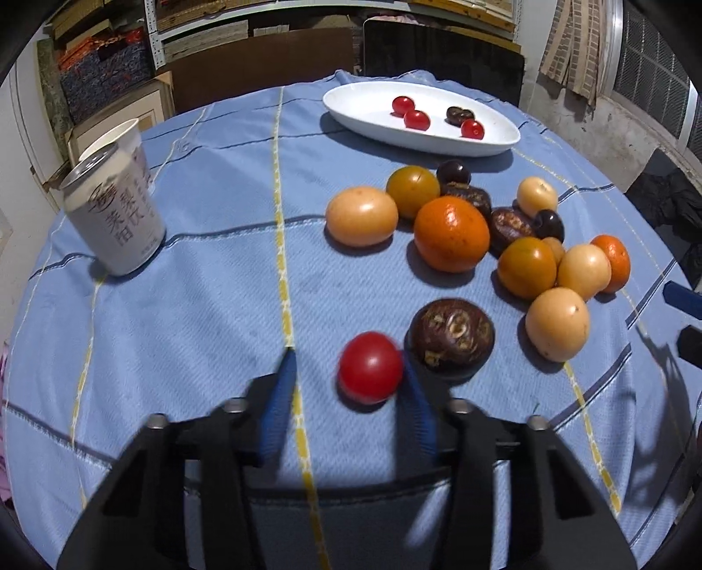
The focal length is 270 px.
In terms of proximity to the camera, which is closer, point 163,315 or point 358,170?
point 163,315

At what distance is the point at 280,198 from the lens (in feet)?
0.657

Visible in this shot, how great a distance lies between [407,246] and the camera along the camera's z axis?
0.562 ft

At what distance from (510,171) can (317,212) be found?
0.228 meters

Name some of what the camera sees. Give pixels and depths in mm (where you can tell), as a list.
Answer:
- paper cup [127,136]
- dark water chestnut [452,340]
- red cherry tomato [371,367]: 102 mm
- drink can [114,215]
- white oval plate [360,110]: 310 mm

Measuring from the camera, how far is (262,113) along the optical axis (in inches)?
13.52

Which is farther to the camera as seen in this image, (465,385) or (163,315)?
(163,315)

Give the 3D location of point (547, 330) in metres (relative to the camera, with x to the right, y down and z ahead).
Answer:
(0.105, 0.022, 0.111)

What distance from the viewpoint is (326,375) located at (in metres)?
0.124

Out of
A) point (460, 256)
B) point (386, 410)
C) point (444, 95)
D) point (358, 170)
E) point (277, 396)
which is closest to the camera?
point (277, 396)

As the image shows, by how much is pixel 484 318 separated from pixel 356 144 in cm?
22.6

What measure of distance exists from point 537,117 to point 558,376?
1.811 meters

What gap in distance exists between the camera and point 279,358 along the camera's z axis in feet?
0.419

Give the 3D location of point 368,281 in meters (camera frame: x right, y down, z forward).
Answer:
(0.013, -0.004, 0.155)

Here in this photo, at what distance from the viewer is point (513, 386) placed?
117mm

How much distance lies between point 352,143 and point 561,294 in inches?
9.65

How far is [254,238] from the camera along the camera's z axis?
176mm

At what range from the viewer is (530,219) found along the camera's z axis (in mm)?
193
